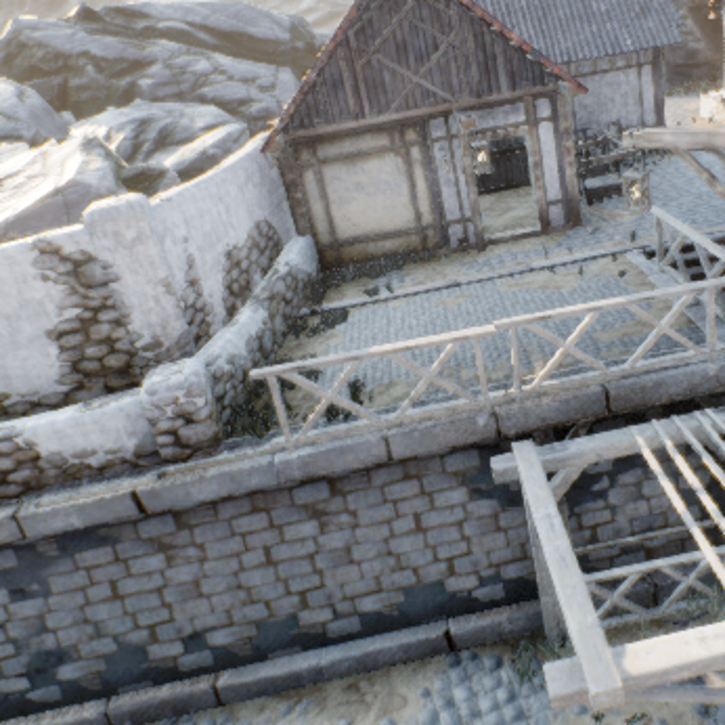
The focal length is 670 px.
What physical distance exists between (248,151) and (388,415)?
6.42 m

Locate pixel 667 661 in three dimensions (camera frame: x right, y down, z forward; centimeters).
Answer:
(249, 237, 558)

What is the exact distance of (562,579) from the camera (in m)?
6.43

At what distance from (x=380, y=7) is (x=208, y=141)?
10992mm

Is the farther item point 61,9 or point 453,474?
point 61,9

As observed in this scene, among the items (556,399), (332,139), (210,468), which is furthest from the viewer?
(332,139)

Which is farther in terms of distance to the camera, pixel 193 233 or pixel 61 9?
pixel 61 9

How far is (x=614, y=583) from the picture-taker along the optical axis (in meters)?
9.52

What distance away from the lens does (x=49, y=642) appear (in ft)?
33.4

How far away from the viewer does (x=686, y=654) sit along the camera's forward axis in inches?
219

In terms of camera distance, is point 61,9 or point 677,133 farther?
point 61,9

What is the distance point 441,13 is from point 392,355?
7112 mm

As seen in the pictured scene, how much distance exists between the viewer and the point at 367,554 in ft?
31.4

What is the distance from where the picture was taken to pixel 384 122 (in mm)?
12365

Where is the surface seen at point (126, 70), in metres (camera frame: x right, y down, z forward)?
(-9.38, -11.88, 27.02)

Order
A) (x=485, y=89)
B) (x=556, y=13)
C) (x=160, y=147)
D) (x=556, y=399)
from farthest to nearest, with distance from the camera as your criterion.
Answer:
(x=160, y=147) → (x=556, y=13) → (x=485, y=89) → (x=556, y=399)

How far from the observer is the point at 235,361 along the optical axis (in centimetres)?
1014

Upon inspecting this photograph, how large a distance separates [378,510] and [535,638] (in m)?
2.82

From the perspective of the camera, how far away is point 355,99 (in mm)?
12223

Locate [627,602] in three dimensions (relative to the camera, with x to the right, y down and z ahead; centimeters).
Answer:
(359, 314, 919)

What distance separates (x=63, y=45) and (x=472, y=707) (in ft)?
91.4

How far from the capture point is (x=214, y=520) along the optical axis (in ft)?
31.2

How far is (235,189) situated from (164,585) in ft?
20.1
